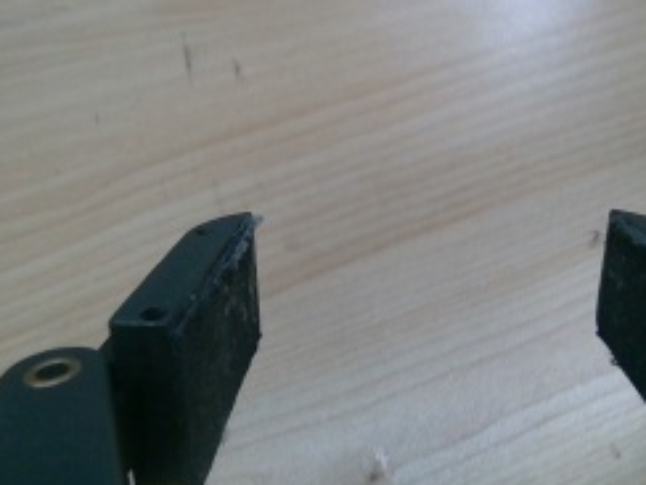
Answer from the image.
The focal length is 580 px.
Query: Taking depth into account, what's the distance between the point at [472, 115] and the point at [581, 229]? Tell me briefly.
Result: roughly 6.5 centimeters
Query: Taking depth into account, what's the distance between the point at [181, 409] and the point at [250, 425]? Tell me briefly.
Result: roughly 10.0 centimeters
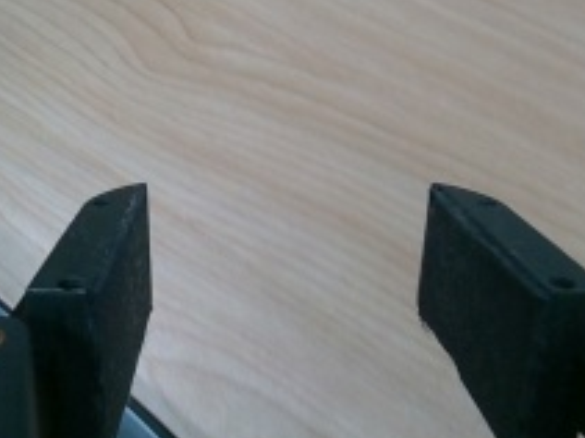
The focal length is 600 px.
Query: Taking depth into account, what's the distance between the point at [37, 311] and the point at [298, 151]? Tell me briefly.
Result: roughly 15.9 centimeters
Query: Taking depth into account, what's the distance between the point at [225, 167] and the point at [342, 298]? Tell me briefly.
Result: roughly 6.3 centimeters
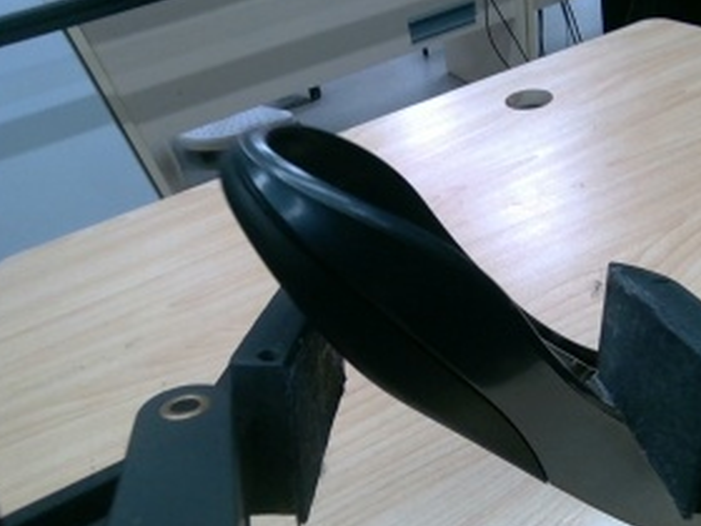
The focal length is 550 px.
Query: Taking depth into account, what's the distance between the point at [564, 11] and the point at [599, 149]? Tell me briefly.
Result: roughly 150.4 centimeters
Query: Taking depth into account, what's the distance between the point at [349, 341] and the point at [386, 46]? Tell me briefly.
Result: roughly 161.6 centimeters
